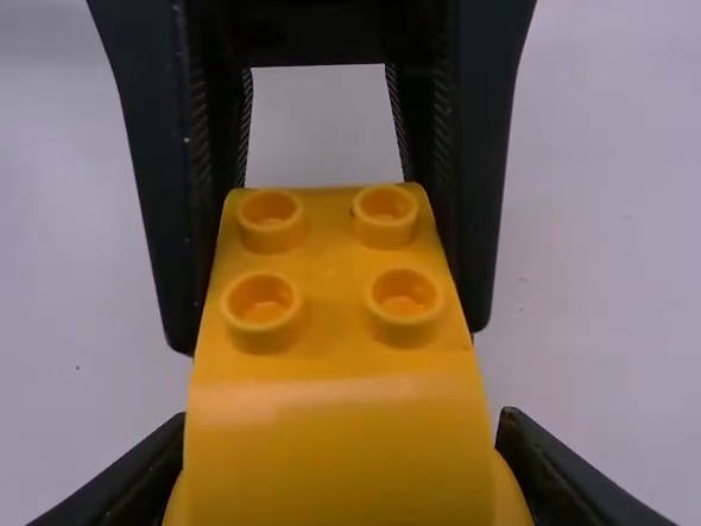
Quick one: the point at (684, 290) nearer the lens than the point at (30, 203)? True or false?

True

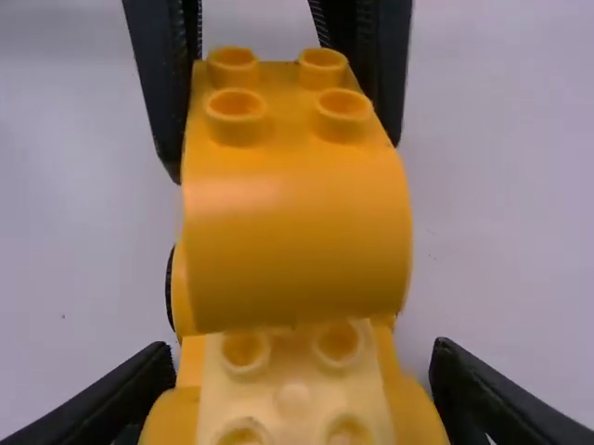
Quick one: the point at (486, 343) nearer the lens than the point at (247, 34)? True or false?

True

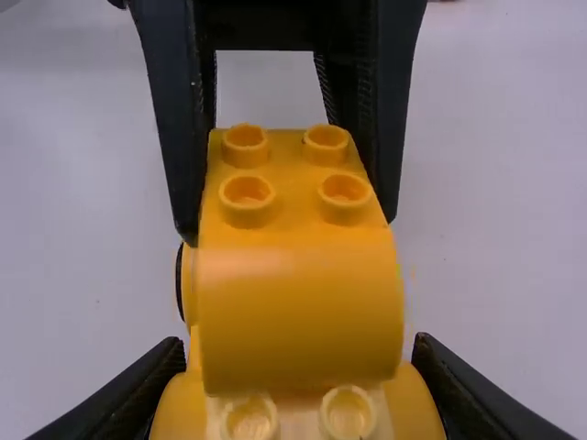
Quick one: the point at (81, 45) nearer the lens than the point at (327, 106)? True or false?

False

